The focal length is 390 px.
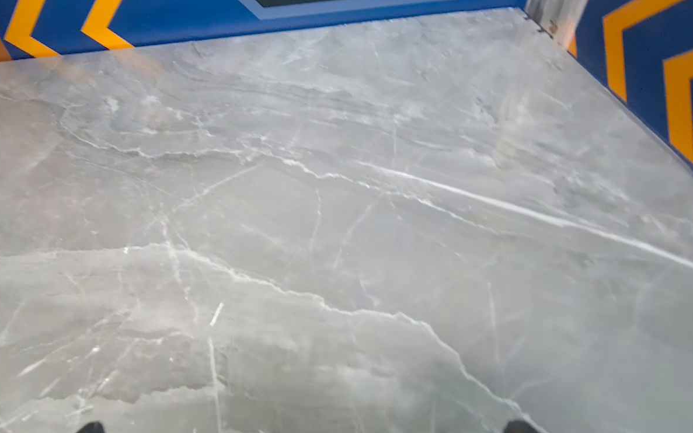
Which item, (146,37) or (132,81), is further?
(146,37)

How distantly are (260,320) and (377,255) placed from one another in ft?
0.226

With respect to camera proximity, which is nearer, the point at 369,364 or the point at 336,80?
the point at 369,364

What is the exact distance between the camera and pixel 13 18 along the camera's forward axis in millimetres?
373

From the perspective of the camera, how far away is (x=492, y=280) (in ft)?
0.664

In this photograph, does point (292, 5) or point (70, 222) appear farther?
point (292, 5)

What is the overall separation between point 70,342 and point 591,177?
0.298 metres

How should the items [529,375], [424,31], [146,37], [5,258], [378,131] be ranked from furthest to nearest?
[146,37] → [424,31] → [378,131] → [5,258] → [529,375]

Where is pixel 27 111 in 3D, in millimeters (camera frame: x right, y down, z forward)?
(-265, -82, 300)

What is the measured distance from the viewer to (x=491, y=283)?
0.660 feet

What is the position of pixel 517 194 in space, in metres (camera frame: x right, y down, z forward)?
(0.098, -0.012, 0.242)

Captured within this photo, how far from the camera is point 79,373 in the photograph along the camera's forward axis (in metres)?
0.165

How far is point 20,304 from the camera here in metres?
0.187

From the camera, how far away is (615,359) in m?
0.179

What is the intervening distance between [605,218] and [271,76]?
255 mm

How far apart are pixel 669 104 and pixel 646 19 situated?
7.2 cm

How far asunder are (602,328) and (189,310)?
0.191m

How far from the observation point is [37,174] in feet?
0.822

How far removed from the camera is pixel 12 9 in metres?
0.368

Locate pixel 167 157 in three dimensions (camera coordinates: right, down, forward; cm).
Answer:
(-12.6, -3.8, 26.2)

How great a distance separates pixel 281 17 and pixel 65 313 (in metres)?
0.349

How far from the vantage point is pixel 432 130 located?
11.07 inches

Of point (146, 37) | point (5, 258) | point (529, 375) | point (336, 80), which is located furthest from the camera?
point (146, 37)
